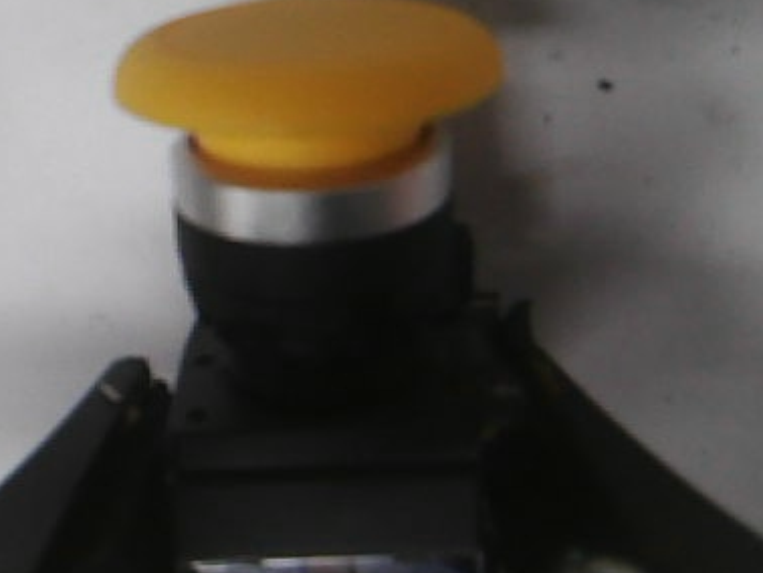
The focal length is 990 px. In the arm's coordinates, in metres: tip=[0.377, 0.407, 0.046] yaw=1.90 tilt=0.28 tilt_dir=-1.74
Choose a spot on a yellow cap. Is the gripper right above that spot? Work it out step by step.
Yellow cap: pixel (295, 83)
Spot straight below the gripper: (334, 428)
Error right in the picture ~ 0.001 m
Error up in the picture ~ 0.044 m
Picture right, in the arm's axes = (cos(yaw), sin(yaw)) = (cos(1.90), sin(1.90)) = (-0.323, 0.946)
Picture up, in the arm's axes = (-sin(yaw), cos(yaw)) = (-0.946, -0.323)
Move = error right * picture right + error up * picture up = 0.001 * (-0.323, 0.946) + 0.044 * (-0.946, -0.323) = (-0.042, -0.013) m
Target = tip + move = (0.377, 0.407) + (-0.042, -0.013) = (0.335, 0.394) m
Distance to move = sqrt((-0.042)**2 + (-0.013)**2) = 0.044 m
Lined up (within 0.02 m)? 0.044 >= 0.02, so no
